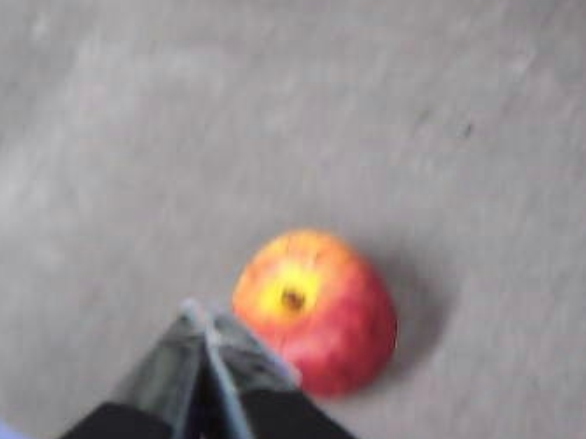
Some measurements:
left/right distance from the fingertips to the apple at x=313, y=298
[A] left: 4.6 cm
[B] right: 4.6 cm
[B] right: 4.6 cm
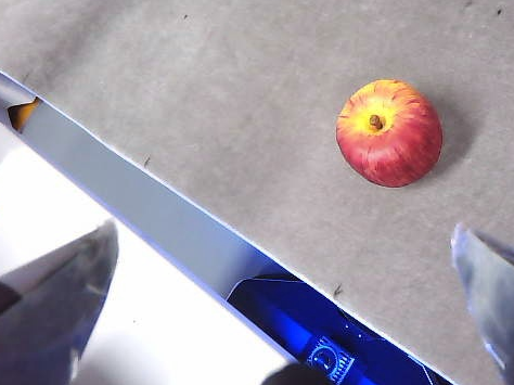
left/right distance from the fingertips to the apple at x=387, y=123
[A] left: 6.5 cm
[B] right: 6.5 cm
[B] right: 6.5 cm
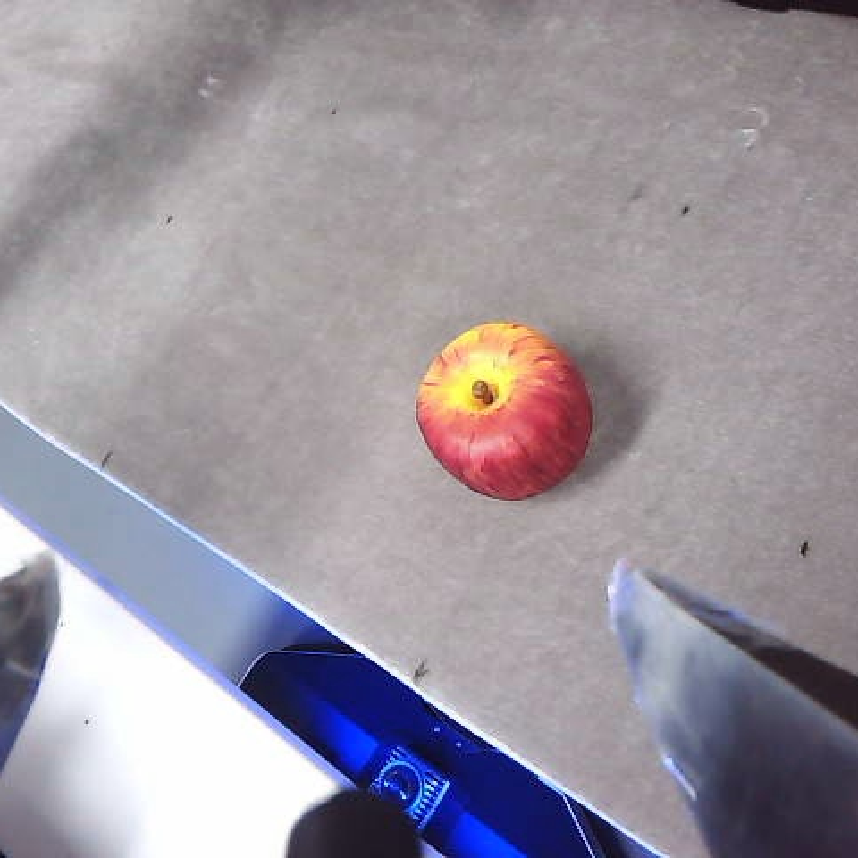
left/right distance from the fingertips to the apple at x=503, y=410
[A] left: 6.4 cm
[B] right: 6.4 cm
[B] right: 6.4 cm
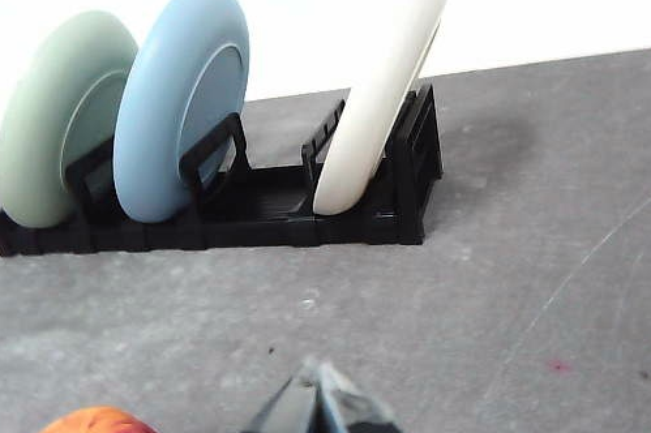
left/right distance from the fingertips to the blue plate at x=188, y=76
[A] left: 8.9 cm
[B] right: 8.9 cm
[A] left: 8.9 cm
